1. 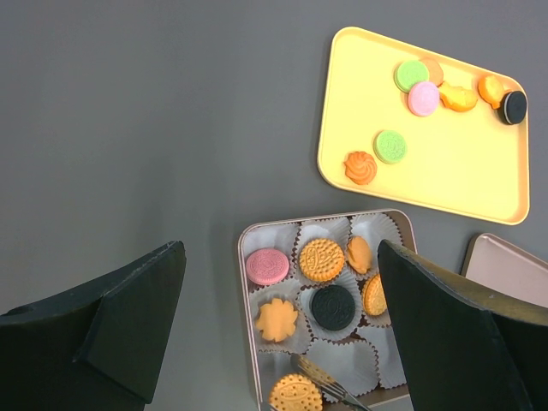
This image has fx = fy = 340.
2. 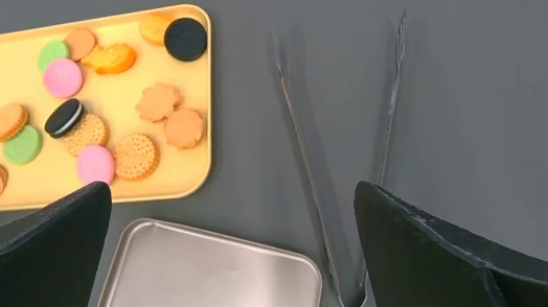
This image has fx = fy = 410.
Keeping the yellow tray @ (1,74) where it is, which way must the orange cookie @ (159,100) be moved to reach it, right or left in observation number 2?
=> left
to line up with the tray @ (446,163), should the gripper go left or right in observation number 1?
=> right
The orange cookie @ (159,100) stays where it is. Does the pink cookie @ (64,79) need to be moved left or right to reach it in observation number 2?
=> right
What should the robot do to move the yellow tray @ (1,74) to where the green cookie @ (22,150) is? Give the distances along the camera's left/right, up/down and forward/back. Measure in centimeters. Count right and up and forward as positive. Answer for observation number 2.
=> [5.4, -8.8, -5.2]
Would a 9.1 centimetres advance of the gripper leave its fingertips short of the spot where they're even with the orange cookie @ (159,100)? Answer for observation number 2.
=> Yes
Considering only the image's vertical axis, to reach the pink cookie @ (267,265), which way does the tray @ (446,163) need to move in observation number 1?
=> down
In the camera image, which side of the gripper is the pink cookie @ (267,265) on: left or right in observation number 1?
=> left
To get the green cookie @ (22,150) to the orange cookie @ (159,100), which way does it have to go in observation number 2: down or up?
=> up
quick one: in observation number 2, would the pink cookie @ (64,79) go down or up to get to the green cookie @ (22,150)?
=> down
